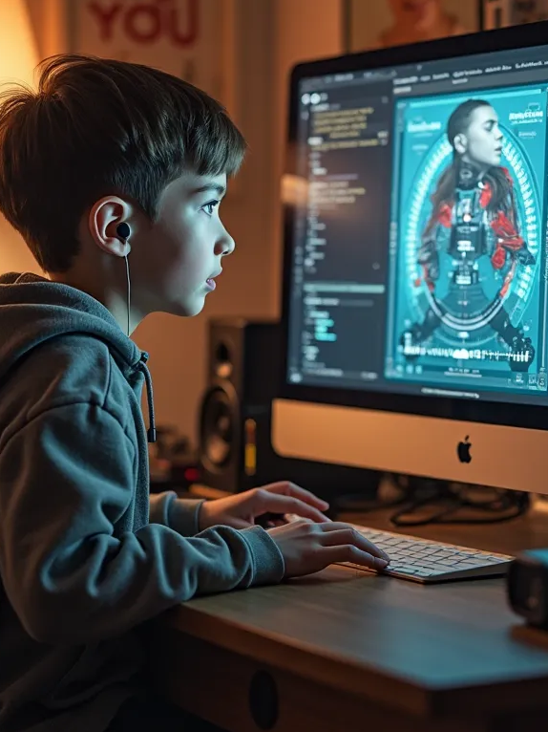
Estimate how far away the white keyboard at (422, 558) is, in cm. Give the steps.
Edges: (353, 527), (513, 559)
Physical span: about 16.8 cm
Span in the image = sqrt((513 - 353)^2 + (559 - 527)^2) = 163 px
Focal length: about 1280 px
Distance from the camera = focal length * physical span / span in the image = 1280 * 16.8 / 163 = 131.9 cm
